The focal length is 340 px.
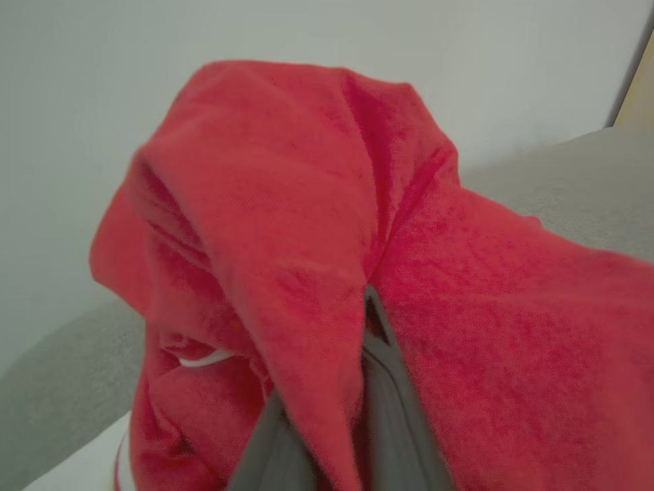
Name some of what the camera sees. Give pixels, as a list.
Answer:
- clothing (338,205)

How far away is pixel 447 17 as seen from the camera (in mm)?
413

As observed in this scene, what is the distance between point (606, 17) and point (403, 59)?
0.483 metres

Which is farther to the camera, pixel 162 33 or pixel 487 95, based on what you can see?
pixel 487 95

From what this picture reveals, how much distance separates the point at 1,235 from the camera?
0.285 metres

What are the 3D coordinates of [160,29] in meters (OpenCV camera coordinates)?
(-0.133, -0.171, 0.281)

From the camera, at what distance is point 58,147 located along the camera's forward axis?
0.922 feet

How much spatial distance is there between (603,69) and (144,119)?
84.2 cm

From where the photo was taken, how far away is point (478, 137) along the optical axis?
1.794ft

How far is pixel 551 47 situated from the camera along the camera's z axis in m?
0.539

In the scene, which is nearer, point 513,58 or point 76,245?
point 76,245

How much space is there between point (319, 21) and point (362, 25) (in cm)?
5.3

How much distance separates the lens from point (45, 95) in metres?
0.262

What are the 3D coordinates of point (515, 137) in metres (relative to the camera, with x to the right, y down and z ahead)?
(0.343, -0.198, 0.599)

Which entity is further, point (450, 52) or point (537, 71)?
point (537, 71)

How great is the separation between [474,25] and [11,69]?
48.5 cm

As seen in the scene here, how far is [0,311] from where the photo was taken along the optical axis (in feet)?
1.009

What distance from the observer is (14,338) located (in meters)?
0.325
